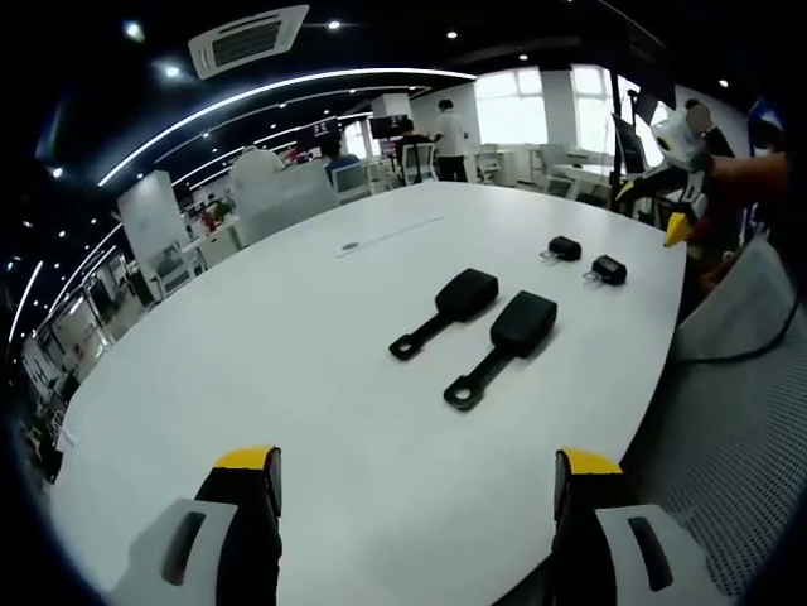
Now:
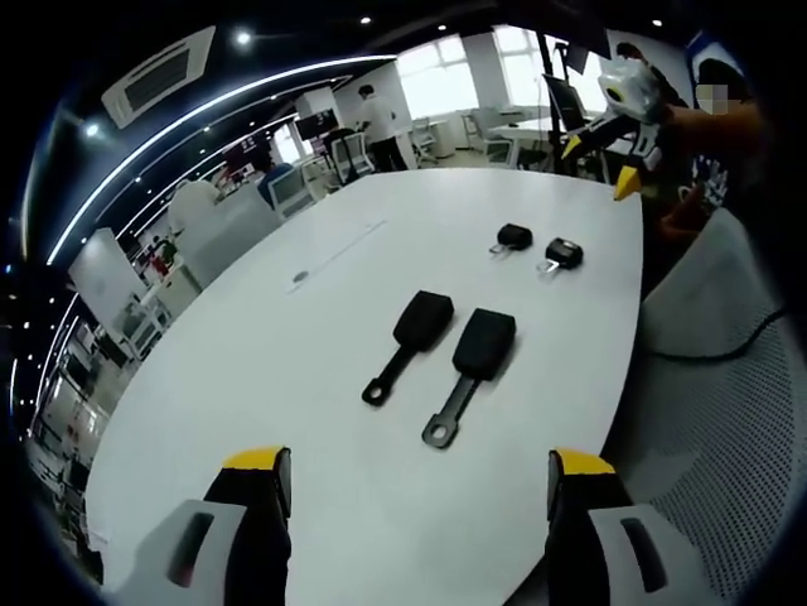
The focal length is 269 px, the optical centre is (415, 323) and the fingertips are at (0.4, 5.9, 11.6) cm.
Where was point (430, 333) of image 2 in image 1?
[472, 305]
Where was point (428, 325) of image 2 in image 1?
[471, 296]
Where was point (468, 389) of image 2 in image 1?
[499, 362]
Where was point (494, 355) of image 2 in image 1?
[532, 334]
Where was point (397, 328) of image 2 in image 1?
[440, 295]
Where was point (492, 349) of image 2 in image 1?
[530, 328]
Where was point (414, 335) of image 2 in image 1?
[456, 302]
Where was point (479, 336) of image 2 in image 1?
[520, 314]
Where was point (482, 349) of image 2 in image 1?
[521, 325]
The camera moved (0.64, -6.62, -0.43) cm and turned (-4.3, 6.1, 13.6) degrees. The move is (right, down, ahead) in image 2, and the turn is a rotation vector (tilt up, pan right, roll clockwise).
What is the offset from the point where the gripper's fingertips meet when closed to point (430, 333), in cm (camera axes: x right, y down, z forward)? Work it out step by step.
Match in image 1: (472, 305)
Lens distortion: small
Corrected for the turn = (472, 305) rotated by (4.3, -6.1, -13.6) degrees = (435, 276)
Shift in y = 276 - 333 = -57 px
Pixels from centre = 276 - 323 = -47 px
Depth = (focal length × move down - pixels from centre × move ahead) / shift = (269 × (-6.62) - (-47) × (-0.43)) / (-57) = (-1780.78 - 20.21) / (-57) = -1800.99 / (-57) = 31.6 cm
Right of the camera = (x - centre x) × depth / focal length = (430 - 415) × 31.6 / 269 = 1.8 cm
Down from the camera = (y - centre y) × depth / focal length = (333 - 323) × 31.6 / 269 = 1.2 cm
From the fingertips = (right, down, depth) - fingertips = (1.8, 1.2, 31.6) - (0.4, 5.9, 11.6) = (1.4, -4.7, 20.0) cm
Between the fingers? no
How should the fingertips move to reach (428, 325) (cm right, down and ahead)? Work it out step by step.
Match in image 1: (471, 296)
Lens distortion: small
Corrected for the turn = (471, 296) rotated by (4.3, -6.1, -13.6) degrees = (432, 267)
Shift in y = 267 - 325 = -58 px
Pixels from centre = 267 - 323 = -56 px
Depth = (focal length × move down - pixels from centre × move ahead) / shift = (269 × (-6.62) - (-56) × (-0.43)) / (-58) = (-1780.78 - 24.08) / (-58) = -1804.86 / (-58) = 31.1 cm
Right of the camera = (x - centre x) × depth / focal length = (428 - 415) × 31.1 / 269 = 1.5 cm
Down from the camera = (y - centre y) × depth / focal length = (325 - 323) × 31.1 / 269 = 0.2 cm
From the fingertips = (right, down, depth) - fingertips = (1.5, 0.2, 31.1) - (0.4, 5.9, 11.6) = (1.1, -5.7, 19.5) cm
Between the fingers? no
